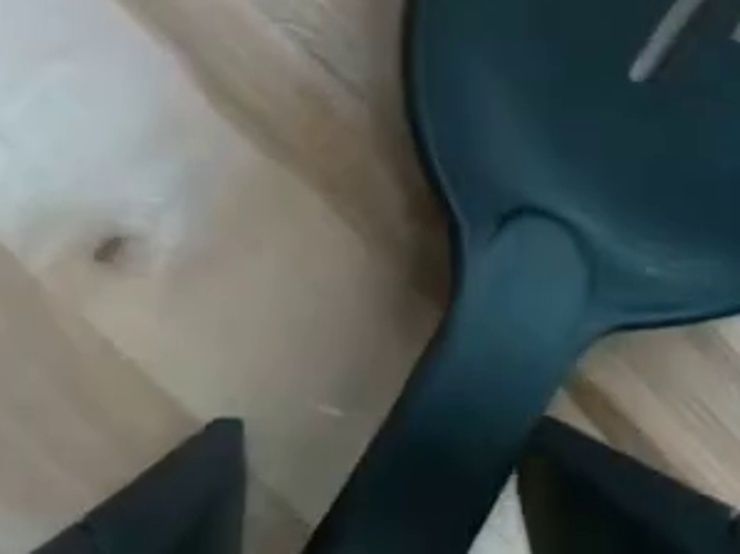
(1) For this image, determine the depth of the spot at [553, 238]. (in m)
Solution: 0.100 metres
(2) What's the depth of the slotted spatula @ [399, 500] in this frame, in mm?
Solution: 96 millimetres
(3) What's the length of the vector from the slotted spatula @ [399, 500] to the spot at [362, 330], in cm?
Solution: 2.2 centimetres
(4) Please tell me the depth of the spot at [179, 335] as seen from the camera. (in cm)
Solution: 10.1 centimetres
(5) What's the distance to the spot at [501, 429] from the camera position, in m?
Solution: 0.099 metres
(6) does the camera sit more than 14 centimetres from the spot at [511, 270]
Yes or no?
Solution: no
